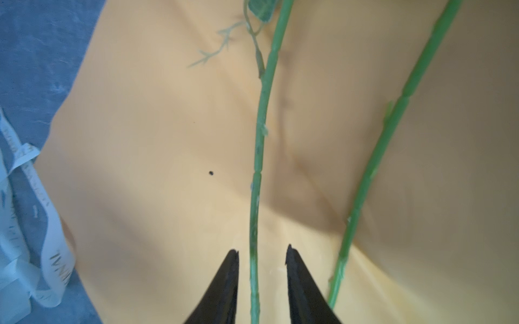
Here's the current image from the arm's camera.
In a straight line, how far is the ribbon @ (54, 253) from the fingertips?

about 26.0 centimeters

